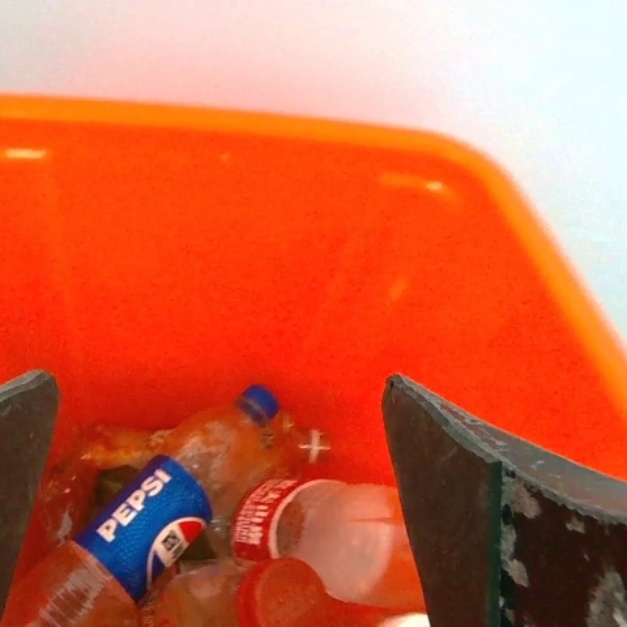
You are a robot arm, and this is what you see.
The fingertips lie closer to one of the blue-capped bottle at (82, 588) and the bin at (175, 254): the bin.
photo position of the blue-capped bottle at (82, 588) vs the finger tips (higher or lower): Lower.
